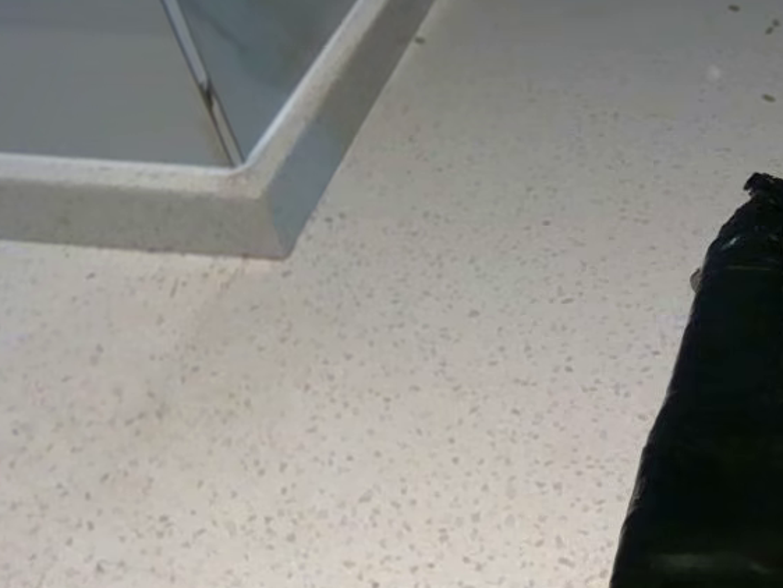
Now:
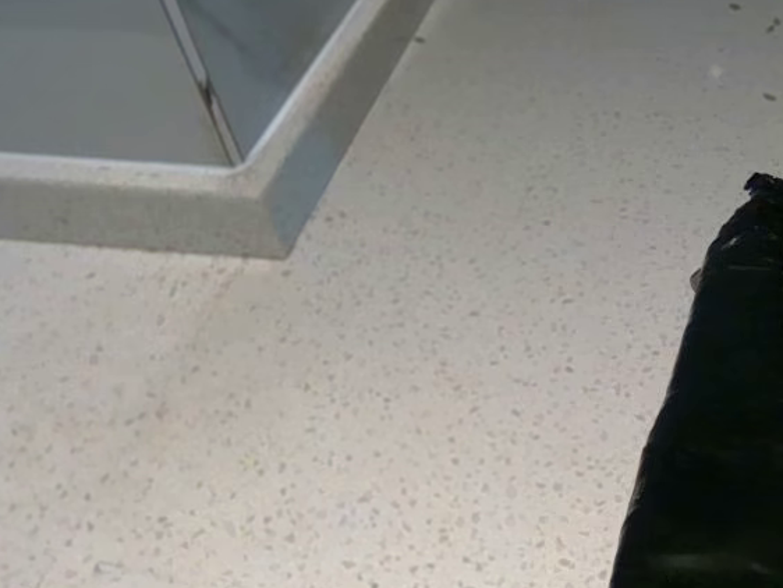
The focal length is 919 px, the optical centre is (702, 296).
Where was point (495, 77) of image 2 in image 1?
[494, 78]
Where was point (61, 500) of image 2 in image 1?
[62, 500]
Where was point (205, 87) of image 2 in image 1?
[206, 88]
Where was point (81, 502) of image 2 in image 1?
[82, 501]
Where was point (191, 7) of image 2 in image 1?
[192, 8]
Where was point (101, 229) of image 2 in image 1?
[101, 229]
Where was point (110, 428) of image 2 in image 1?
[111, 428]
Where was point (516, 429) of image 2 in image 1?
[516, 429]
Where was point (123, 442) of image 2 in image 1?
[124, 442]
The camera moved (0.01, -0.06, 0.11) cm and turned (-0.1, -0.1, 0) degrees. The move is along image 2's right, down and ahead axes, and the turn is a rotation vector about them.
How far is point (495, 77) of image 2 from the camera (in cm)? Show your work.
Same point in image 1: (494, 78)
Lens distortion: small
Corrected for the turn = (494, 78) rotated by (0.1, 0.1, 0) degrees = (496, 76)
Disparity in x = 496 - 495 = 1 px, too small to triangulate
Depth ≈ 54.9 cm
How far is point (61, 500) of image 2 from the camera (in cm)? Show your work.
Same point in image 1: (62, 500)
Lens distortion: small
Corrected for the turn = (62, 500) rotated by (0.1, 0.1, 0) degrees = (65, 498)
Disparity in x = 65 - 61 = 4 px, too small to triangulate
Depth ≈ 34.8 cm
